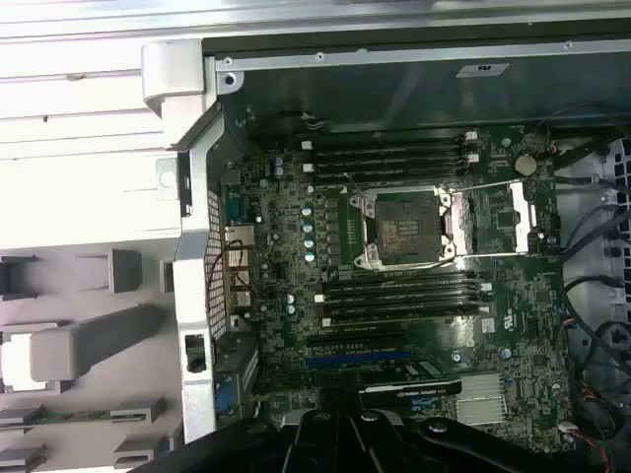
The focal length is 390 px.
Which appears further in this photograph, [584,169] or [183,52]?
[584,169]

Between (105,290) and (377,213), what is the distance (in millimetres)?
261

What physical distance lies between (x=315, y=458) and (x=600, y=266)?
40.4 centimetres

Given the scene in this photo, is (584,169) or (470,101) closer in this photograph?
(470,101)

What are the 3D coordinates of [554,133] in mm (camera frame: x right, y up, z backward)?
(237, 107, -382)

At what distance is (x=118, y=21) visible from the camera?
379 mm

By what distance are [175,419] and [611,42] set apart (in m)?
0.431

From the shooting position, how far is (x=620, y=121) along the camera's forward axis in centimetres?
36.5

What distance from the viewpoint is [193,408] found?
202mm

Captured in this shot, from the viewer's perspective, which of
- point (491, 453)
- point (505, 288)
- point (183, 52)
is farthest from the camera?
point (505, 288)

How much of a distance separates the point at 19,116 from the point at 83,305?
195mm

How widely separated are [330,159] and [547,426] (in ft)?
1.044

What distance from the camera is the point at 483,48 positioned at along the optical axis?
0.214m

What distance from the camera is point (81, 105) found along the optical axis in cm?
37.6

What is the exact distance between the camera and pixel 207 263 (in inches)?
8.60

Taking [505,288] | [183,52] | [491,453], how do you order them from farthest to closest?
[505,288] > [183,52] > [491,453]

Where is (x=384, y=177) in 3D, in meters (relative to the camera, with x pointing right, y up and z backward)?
(0.063, 0.059, -0.361)

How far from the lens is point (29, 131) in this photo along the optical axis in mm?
374

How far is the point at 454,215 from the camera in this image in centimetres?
35.4

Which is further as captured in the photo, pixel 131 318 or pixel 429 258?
pixel 429 258

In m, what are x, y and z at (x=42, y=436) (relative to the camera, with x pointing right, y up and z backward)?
(-0.252, -0.180, -0.356)

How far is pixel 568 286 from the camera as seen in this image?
36.7cm

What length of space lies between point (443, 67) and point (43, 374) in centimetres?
30.5
